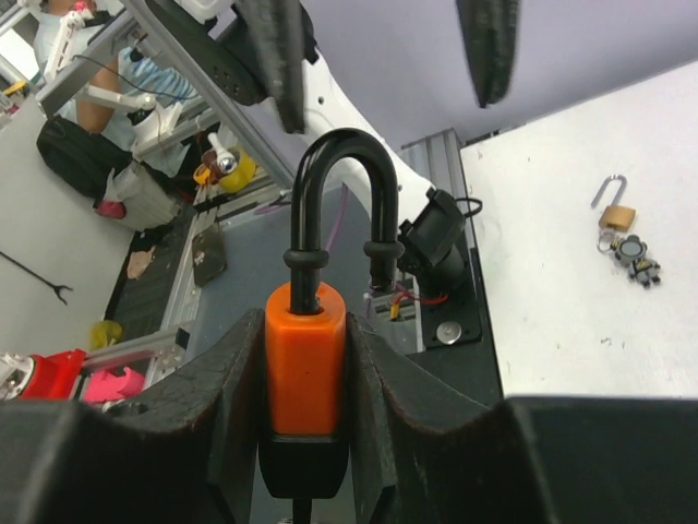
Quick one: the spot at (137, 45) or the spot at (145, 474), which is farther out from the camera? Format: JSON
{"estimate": "spot at (137, 45)"}
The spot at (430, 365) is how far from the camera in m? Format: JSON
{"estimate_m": 0.570}
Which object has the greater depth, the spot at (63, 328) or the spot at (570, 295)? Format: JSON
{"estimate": "spot at (63, 328)"}
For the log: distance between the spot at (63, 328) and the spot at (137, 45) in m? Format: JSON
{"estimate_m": 1.766}
